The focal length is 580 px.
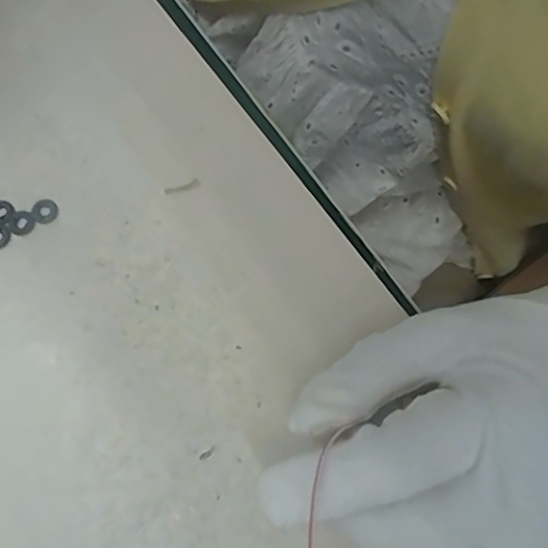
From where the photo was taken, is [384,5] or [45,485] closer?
[45,485]

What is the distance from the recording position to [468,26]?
233mm

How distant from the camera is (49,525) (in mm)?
212

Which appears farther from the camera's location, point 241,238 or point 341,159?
point 341,159

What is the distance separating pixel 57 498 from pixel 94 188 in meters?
0.12

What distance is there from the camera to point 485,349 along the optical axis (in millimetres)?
196

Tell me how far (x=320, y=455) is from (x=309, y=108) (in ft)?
0.72

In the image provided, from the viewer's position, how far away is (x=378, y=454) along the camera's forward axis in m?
0.18

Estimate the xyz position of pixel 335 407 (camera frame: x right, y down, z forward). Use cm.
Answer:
(2.0, 4.4, 19.6)

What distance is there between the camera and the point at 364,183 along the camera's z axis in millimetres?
379

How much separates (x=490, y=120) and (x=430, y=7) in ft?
0.19

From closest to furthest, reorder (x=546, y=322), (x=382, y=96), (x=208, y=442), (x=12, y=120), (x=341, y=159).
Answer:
(x=546, y=322), (x=208, y=442), (x=12, y=120), (x=382, y=96), (x=341, y=159)

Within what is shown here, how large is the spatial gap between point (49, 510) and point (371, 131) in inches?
10.11

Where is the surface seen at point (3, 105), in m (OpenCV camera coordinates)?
(-0.121, -0.075, 0.253)

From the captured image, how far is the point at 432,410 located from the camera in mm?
184

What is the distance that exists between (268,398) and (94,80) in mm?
160

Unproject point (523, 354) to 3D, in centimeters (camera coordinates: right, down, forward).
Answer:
(7.9, 2.6, 19.1)

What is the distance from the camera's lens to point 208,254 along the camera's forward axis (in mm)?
239

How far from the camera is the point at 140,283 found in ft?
0.78

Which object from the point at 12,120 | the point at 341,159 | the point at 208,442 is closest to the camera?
the point at 208,442

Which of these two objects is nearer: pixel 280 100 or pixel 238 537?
pixel 238 537

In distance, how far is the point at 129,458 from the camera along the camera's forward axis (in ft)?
0.72

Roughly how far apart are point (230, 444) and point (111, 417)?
0.05 meters
